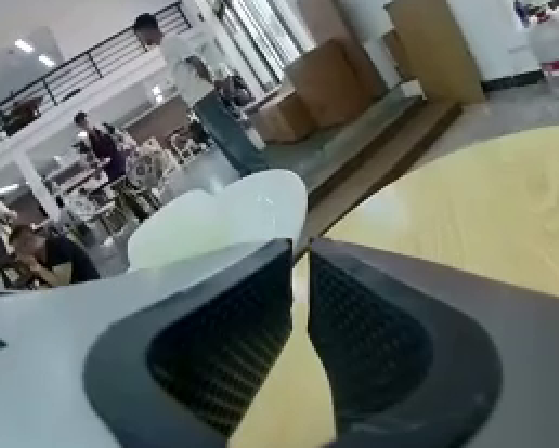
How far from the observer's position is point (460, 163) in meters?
0.48

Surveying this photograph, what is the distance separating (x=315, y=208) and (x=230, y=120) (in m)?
0.96

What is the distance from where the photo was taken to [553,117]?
135.9 cm

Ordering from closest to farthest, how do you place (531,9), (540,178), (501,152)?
(540,178) < (501,152) < (531,9)

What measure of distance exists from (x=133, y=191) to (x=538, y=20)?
131.57 inches

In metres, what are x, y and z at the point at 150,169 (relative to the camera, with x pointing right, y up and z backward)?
(-1.180, 0.438, -2.932)

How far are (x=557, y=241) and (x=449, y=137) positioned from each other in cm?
195.8

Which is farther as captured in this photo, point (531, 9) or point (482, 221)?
point (531, 9)

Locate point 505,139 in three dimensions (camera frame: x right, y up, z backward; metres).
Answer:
(0.355, 0.106, -0.444)

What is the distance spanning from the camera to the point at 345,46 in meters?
2.54

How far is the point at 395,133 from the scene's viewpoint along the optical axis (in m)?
2.31

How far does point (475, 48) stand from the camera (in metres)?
1.82

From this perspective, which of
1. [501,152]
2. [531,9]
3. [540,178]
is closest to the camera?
[540,178]

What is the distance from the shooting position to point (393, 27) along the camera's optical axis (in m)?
2.23

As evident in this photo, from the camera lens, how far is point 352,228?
54.1cm

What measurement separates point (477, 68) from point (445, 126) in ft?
1.66

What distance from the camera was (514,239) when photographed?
32.1 centimetres

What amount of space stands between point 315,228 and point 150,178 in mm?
1711

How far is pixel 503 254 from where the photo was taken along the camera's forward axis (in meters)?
0.32

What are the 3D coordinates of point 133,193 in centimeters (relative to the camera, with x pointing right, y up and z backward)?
(-135.0, 21.6, -299.4)

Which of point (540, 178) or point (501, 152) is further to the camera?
point (501, 152)

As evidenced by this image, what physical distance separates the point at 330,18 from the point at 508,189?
2.71 meters
